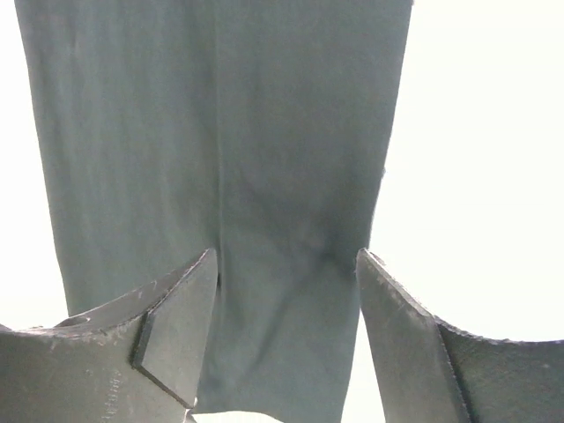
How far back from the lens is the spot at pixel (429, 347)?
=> 7.0 cm
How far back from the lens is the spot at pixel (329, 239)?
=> 19.1 cm
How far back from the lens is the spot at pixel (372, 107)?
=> 16.5 cm
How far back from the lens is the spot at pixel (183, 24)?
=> 18.3 cm
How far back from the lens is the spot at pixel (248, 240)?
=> 20.6 cm
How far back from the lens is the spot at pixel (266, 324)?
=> 22.0 cm
